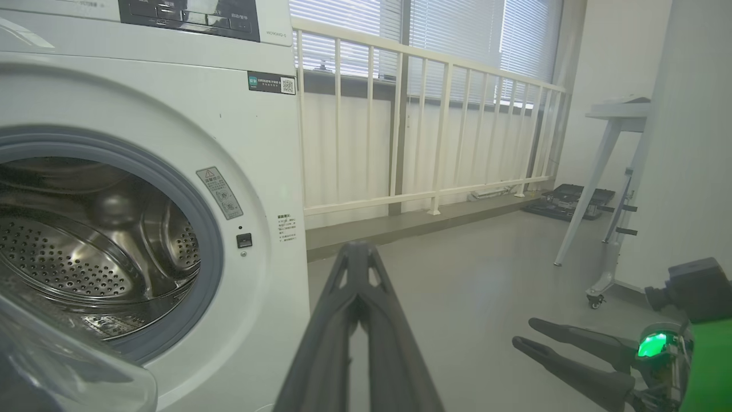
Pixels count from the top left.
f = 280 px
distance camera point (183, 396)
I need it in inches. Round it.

about 17 in

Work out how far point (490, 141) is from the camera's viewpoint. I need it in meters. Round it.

about 2.02 m

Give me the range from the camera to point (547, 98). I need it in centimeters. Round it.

about 226 cm

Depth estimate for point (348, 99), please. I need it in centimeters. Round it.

about 140 cm

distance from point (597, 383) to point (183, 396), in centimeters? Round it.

about 54 cm

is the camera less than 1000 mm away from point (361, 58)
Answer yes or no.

no

